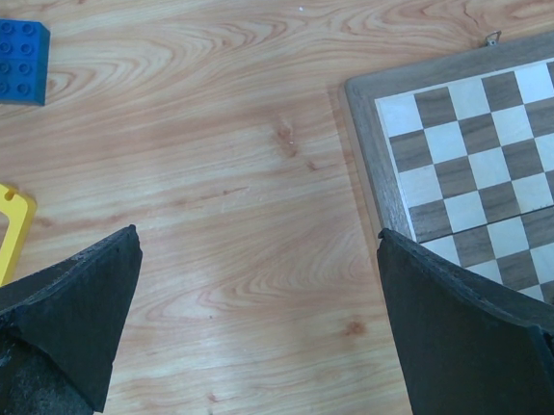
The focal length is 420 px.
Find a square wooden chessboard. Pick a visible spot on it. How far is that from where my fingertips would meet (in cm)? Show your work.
Where the fingertips would meet: pixel (258, 236), depth ≈ 14.9 cm
Square wooden chessboard: pixel (506, 131), depth ≈ 34.6 cm
Ahead = object depth − fingertip depth = 34.6 − 14.9 = 19.7 cm
Right of the fingertips ≈ 20.5 cm
Down from the fingertips ≈ -6.5 cm
Straight-line distance = √(ahead² + right² + down²) = √(19.7² + 20.5² + (-6.5)²) = 29.2 cm
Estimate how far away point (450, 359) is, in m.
0.094
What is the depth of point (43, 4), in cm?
34.9
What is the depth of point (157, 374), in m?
0.336
